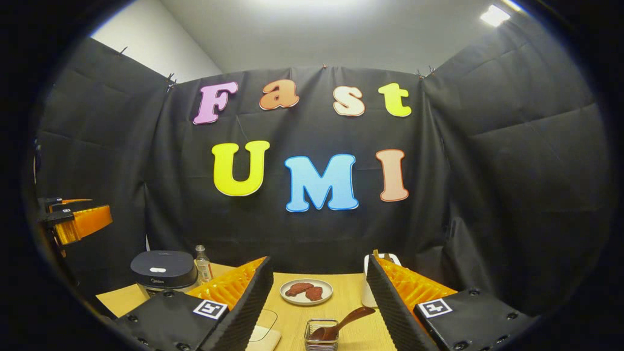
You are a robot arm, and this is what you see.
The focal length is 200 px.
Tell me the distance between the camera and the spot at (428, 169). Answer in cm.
about 94.2 centimetres
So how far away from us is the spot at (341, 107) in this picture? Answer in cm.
about 108.5 centimetres
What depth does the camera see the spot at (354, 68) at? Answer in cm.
about 116.9 centimetres
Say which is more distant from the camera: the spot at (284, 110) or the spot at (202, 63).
the spot at (202, 63)
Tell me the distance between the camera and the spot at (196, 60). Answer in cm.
about 245.0 centimetres
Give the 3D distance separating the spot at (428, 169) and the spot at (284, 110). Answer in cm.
about 91.8 centimetres
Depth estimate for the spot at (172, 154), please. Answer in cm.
about 104.0 centimetres
